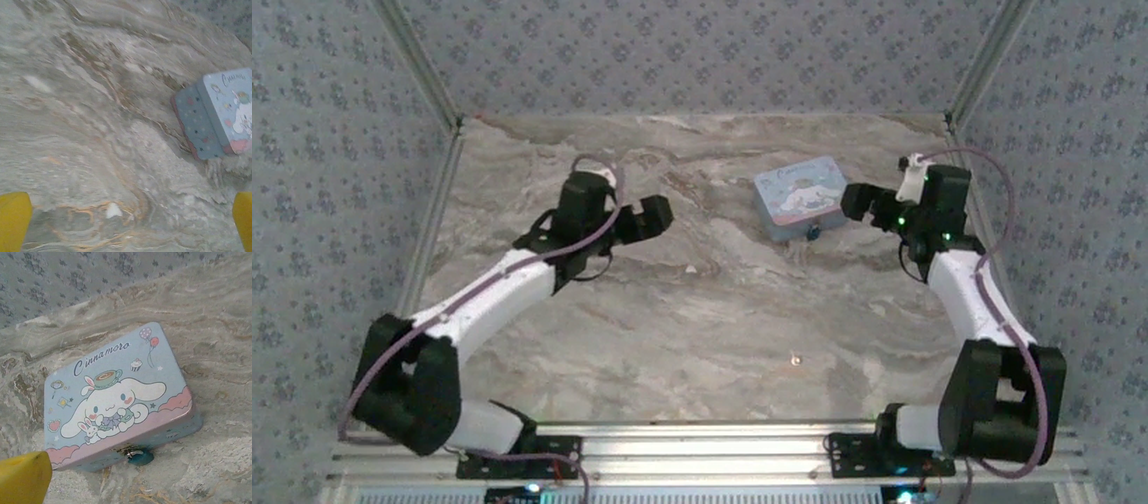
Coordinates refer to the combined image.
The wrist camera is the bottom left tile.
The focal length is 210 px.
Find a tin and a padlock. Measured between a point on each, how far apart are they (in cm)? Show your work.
Tin: at (114, 394), depth ≈ 23.0 cm
Padlock: at (137, 456), depth ≈ 23.9 cm
Difference across the image ≈ 7.6 cm
Depth difference = 23.9 - 23.0 = 0.9 cm
Total distance = √(difference across the image² + depth difference²) = √(7.6² + 0.9²) = 7.7 cm
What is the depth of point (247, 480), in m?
0.214
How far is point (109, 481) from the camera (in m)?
0.267
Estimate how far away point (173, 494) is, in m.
0.234
